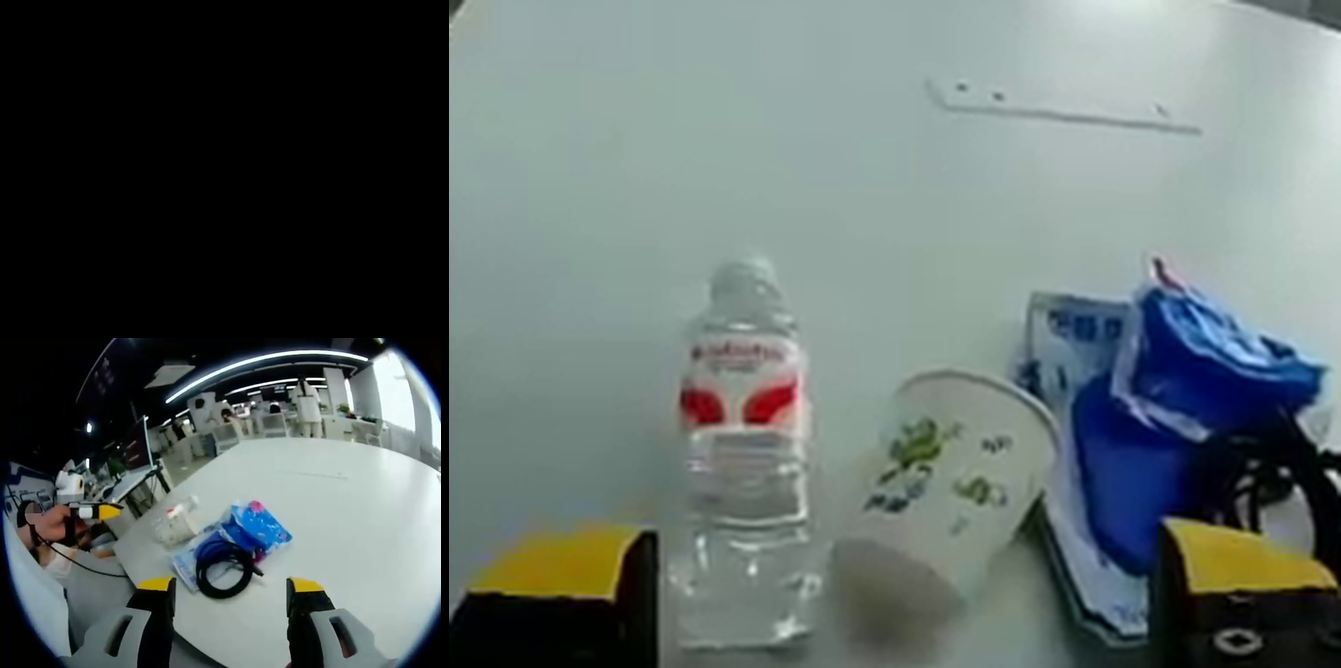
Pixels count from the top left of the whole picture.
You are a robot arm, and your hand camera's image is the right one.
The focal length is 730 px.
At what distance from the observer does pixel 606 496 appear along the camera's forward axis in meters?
0.28

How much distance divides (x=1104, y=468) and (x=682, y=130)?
1.169ft

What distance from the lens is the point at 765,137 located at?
1.643ft

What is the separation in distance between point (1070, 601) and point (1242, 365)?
0.17 m

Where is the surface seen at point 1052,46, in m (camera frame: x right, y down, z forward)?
(0.178, -0.318, 0.761)

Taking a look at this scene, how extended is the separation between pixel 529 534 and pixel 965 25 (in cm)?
68.2

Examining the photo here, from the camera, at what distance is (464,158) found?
410 mm

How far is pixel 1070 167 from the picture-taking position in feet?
1.84

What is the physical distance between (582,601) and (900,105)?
53.3 cm

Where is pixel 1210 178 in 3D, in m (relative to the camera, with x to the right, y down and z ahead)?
(0.286, -0.133, 0.605)

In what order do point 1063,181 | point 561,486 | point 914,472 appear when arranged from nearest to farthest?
point 914,472 → point 561,486 → point 1063,181

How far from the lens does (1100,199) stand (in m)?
0.53

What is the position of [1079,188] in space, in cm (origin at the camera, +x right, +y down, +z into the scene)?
(14.2, -10.9, 53.8)

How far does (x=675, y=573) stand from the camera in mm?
265

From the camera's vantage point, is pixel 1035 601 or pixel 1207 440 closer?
pixel 1035 601

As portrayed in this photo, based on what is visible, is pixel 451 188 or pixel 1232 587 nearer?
pixel 1232 587

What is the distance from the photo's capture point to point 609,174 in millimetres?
432

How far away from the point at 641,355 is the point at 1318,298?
0.47m

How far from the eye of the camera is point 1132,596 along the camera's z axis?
28.1 cm

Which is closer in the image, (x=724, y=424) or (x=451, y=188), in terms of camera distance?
(x=724, y=424)

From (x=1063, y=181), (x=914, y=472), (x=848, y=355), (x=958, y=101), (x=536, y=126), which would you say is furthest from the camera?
(x=958, y=101)

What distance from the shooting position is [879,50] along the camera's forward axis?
65.1cm

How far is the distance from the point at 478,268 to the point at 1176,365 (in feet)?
1.22
